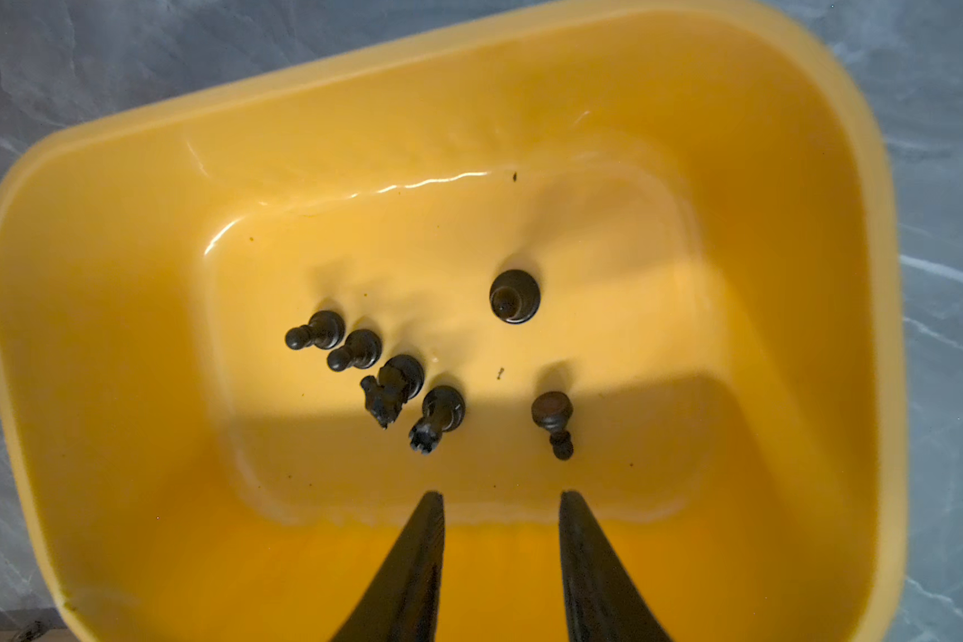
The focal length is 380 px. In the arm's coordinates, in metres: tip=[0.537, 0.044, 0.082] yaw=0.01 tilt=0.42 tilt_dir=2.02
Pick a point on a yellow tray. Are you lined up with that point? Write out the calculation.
Yellow tray: at (633, 141)
Where the gripper would land: (523, 414)
Gap right in the picture ~ 0.039 m
Gap up in the picture ~ 0.098 m
Picture right, in the arm's axes = (cos(yaw), sin(yaw)) = (cos(0.01), sin(0.01)) = (1.000, 0.010)
Picture up, in the arm's axes = (-sin(yaw), cos(yaw)) = (-0.010, 1.000)
Move = gap right * picture right + gap up * picture up = 0.039 * (1.000, 0.010) + 0.098 * (-0.010, 1.000) = (0.038, 0.098) m
New position = tip + move = (0.537, 0.044) + (0.038, 0.098) = (0.575, 0.142) m
Distance to move = sqrt(0.038**2 + 0.098**2) = 0.105 m
Lined up (within 0.02 m)? 0.105 >= 0.02, so no
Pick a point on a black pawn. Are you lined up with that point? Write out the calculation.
Black pawn: at (362, 347)
Where the gripper would land: (523, 414)
Gap right in the picture ~ -0.065 m
Gap up in the picture ~ 0.027 m
Picture right, in the arm's axes = (cos(yaw), sin(yaw)) = (cos(0.01), sin(0.01)) = (1.000, 0.010)
Picture up, in the arm's axes = (-sin(yaw), cos(yaw)) = (-0.010, 1.000)
Move = gap right * picture right + gap up * picture up = -0.065 * (1.000, 0.010) + 0.027 * (-0.010, 1.000) = (-0.065, 0.026) m
New position = tip + move = (0.537, 0.044) + (-0.065, 0.026) = (0.472, 0.070) m
Distance to move = sqrt((-0.065)**2 + 0.026**2) = 0.070 m
Lined up (within 0.02 m)? 0.070 >= 0.02, so no
